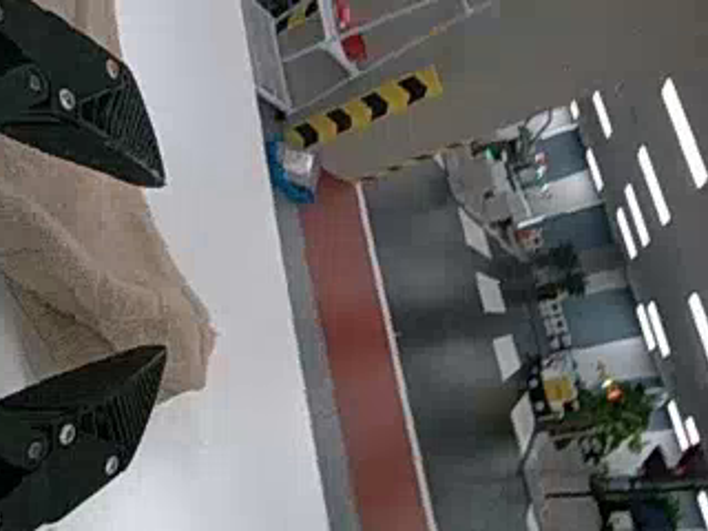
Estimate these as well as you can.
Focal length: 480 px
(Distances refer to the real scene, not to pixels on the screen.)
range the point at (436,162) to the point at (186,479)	644.2 centimeters.
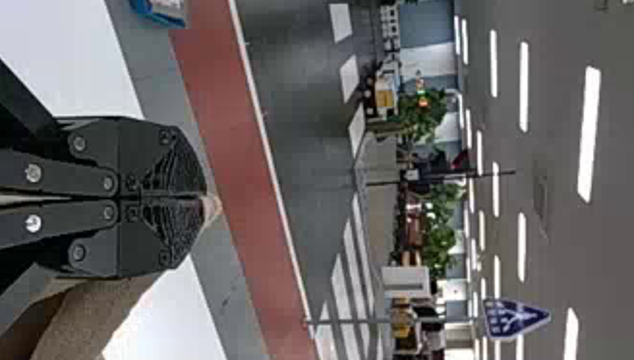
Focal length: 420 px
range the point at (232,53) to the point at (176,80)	80.0 centimeters.
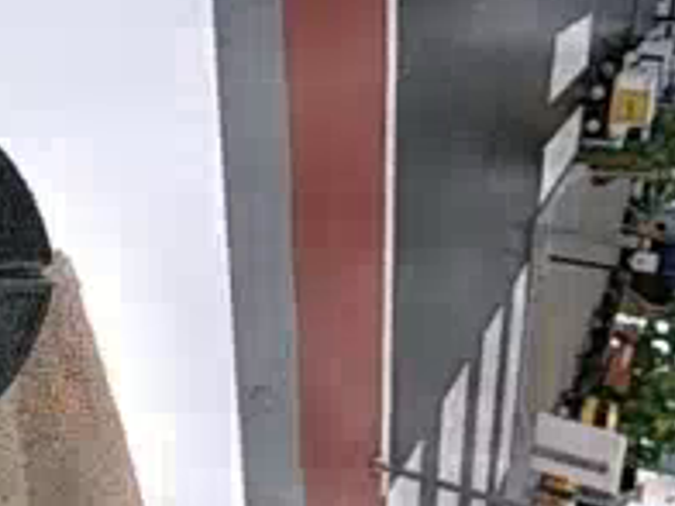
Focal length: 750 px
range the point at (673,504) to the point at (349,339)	1349.0 centimeters.
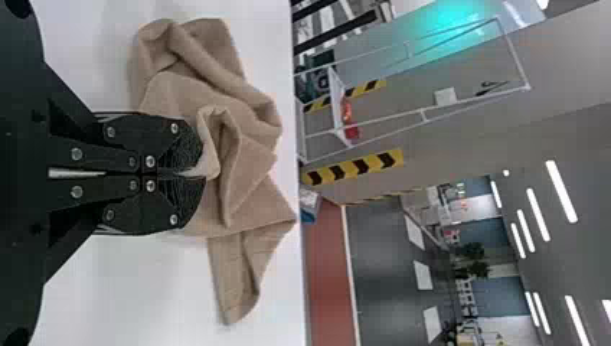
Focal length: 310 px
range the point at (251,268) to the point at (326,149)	202.7 centimeters.
